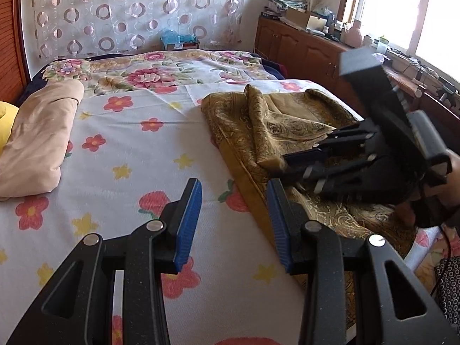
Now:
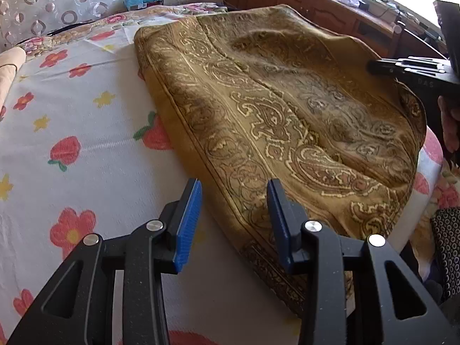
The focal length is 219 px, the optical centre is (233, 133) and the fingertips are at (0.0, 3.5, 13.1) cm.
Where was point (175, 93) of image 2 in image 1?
[252, 171]
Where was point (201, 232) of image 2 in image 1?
[273, 271]
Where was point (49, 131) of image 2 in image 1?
[131, 181]
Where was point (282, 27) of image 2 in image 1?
[327, 110]
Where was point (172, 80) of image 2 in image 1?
[247, 158]
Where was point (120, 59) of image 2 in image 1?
[190, 122]
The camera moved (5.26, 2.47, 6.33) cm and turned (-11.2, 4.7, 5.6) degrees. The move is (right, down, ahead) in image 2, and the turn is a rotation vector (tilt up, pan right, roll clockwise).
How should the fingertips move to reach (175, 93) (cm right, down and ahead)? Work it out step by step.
Match in image 1: (252, 171)
Lens distortion: small
Without the rotation = (252, 171) rotated by (11.2, -4.7, -5.6) degrees = (235, 127)
Shift in x = 235 - 175 = 60 px
Pixels from centre = 235 - 233 = 2 px
Depth = (focal length × move right - pixels from centre × move ahead) / shift = (219 × 5.26 - 2 × 6.33) / 60 = (1151.94 - 12.66) / 60 = 1139.28 / 60 = 19.0 cm
Right of the camera ≈ -5.2 cm
Down from the camera ≈ -3.6 cm
Offset = (right, down, depth) - fingertips = (-5.2, -3.6, 19.0) - (0.0, 3.5, 13.1) = (-5.2, -7.1, 5.9) cm
Would closing now pinch that exact spot? no
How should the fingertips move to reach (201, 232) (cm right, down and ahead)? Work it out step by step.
Match in image 1: (273, 271)
Lens distortion: too large to triangulate
Estimated depth ≈ 12.9 cm
Right of the camera ≈ -2.1 cm
Down from the camera ≈ 6.4 cm
Offset = (right, down, depth) - fingertips = (-2.1, 6.4, 12.9) - (0.0, 3.5, 13.1) = (-2.1, 2.9, -0.2) cm
Would closing now pinch that exact spot? no
